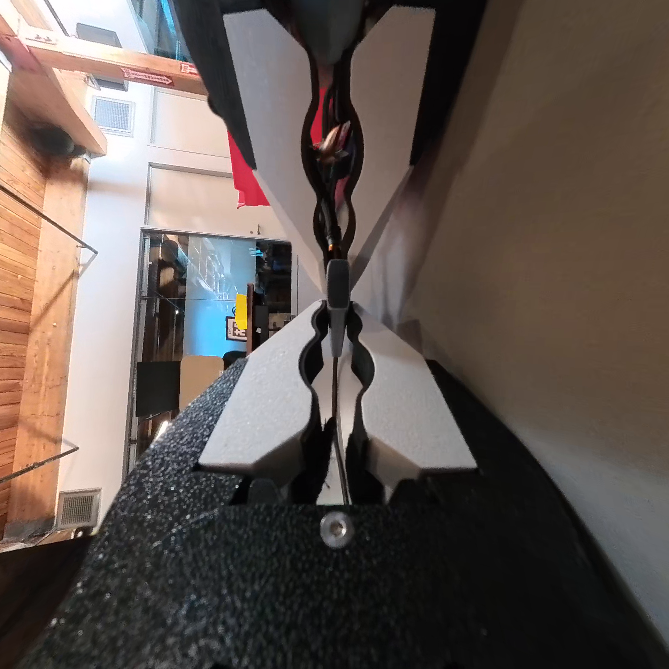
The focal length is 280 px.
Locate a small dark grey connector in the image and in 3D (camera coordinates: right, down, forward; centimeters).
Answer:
[338,286], at (0.2, -2.0, 11.4)

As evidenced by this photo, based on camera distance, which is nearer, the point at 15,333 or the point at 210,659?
the point at 210,659

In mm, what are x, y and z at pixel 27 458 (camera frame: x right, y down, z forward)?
(-3421, 1380, 3126)

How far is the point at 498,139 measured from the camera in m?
0.08

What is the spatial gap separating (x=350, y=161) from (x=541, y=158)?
0.287ft

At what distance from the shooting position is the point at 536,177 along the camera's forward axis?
69 mm

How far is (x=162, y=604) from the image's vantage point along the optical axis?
0.04 metres

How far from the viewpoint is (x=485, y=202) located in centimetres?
8.5

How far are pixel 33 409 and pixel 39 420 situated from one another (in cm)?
13.7

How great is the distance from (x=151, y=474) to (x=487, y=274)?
0.10 m

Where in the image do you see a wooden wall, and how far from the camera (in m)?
(21, 289), 3.165 m

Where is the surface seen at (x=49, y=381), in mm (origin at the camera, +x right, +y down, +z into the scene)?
(-3313, 544, 3261)

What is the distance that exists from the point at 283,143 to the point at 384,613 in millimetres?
130

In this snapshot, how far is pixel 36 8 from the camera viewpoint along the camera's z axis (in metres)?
3.05

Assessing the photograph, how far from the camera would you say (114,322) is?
11.769ft

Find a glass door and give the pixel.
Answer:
[202,289]

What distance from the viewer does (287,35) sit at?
87 mm

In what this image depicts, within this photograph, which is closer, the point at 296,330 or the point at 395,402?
the point at 395,402

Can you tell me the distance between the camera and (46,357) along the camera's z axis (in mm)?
3276
